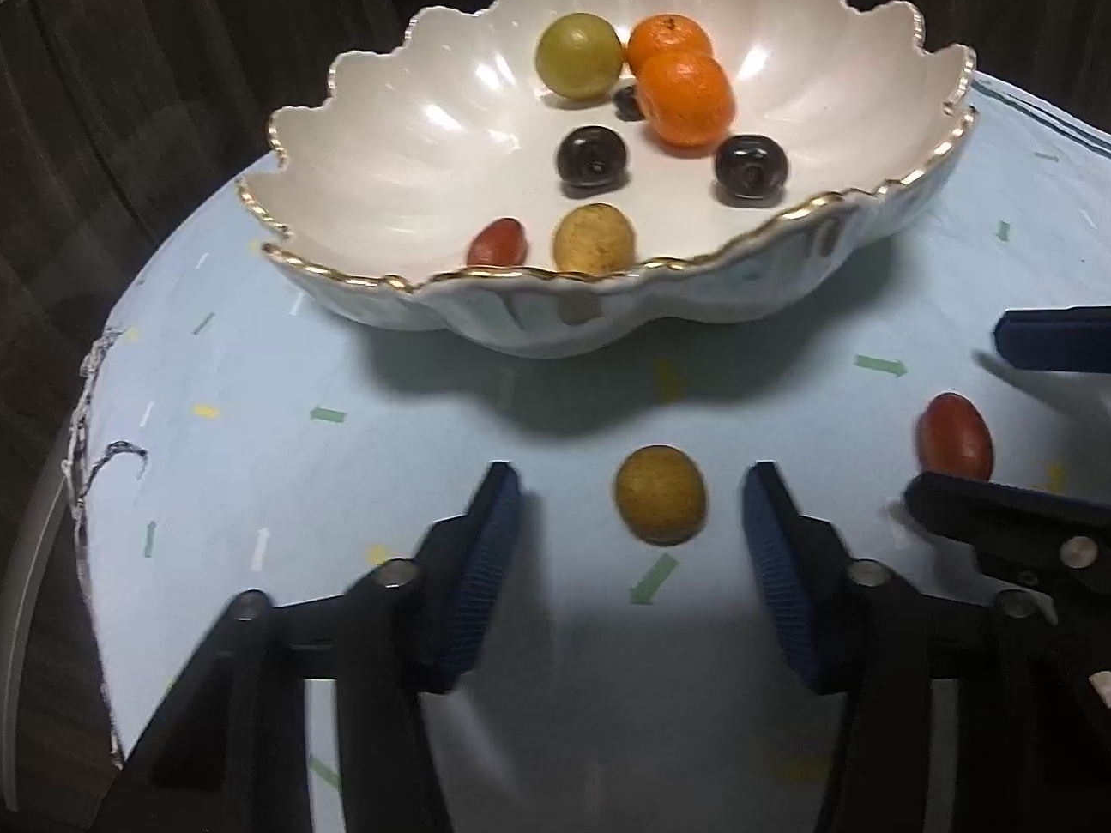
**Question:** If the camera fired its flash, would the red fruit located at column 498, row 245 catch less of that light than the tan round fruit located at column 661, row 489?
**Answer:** yes

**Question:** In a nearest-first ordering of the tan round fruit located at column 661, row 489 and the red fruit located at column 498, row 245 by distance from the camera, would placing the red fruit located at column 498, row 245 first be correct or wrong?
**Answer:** wrong

